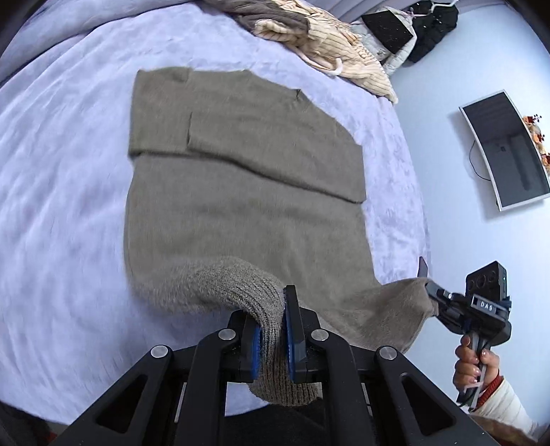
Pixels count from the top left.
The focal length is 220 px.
Check: point (204,164) nearer than 20 cm to camera?
Answer: No.
How far off is point (158,315) from whoever took this picture?
Answer: Approx. 19.2 cm.
Estimate how far from the lens point (200,90) is.
Answer: Approx. 29.2 cm.
I need to know which of point (174,76) and point (100,235) is farther from the camera.
Answer: Point (174,76).
